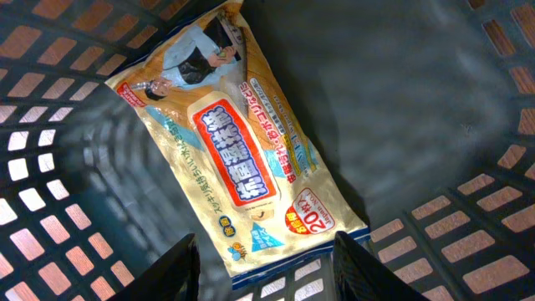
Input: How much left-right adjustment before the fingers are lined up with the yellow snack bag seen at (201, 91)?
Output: 5 cm to the left
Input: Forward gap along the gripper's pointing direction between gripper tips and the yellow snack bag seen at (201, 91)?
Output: approximately 13 cm
